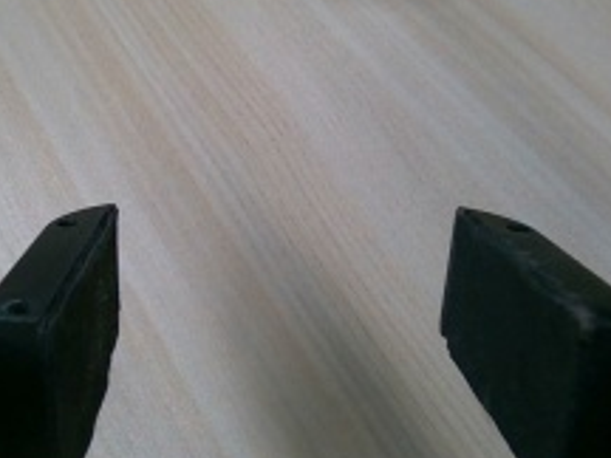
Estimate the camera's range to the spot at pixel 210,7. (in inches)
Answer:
6.7 inches.
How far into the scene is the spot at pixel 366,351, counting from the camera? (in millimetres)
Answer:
That's 146 millimetres.
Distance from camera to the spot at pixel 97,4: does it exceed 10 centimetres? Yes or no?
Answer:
Yes.
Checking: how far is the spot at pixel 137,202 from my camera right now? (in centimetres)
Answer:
Estimated at 15.7 centimetres.
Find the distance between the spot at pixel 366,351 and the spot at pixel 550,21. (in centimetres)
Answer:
That's roughly 9.7 centimetres.
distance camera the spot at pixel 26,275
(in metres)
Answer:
Estimated at 0.074 metres.
